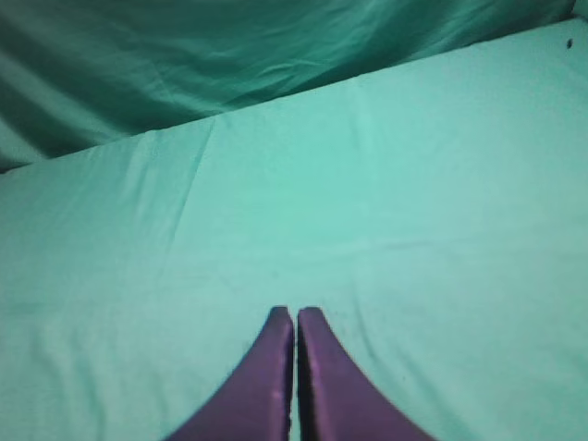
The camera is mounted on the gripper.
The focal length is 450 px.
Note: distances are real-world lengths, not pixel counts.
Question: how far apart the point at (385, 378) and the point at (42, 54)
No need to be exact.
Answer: 0.72 m

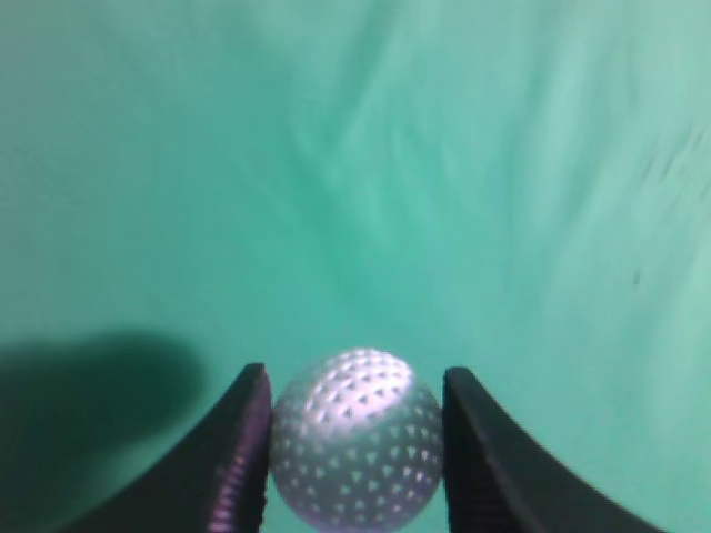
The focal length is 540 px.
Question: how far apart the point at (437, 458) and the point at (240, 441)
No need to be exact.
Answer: 0.04 m

